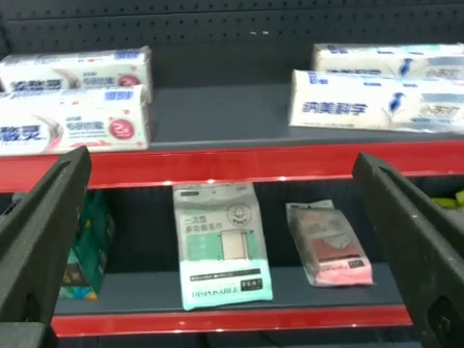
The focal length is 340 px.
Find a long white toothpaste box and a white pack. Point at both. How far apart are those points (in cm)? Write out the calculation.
Long white toothpaste box: at (338, 100), depth ≈ 38.0 cm
White pack: at (456, 61), depth ≈ 42.0 cm
Gap in the image plane ≈ 17.4 cm
Depth gap = 42.0 - 38.0 = 4.0 cm
Distance = √(gap in the image plane² + depth gap²) = √(17.4² + 4.0²) = 17.9 cm
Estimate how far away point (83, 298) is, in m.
0.667
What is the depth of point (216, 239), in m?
0.670
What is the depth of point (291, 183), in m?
0.827
